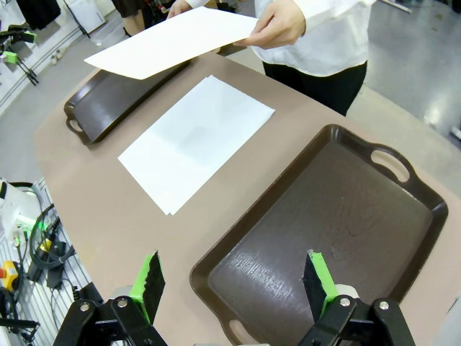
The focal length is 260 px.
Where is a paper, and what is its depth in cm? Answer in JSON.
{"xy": [188, 144], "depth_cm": 54.2}
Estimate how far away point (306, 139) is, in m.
0.488
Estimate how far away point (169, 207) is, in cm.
48.8
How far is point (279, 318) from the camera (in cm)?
35.5
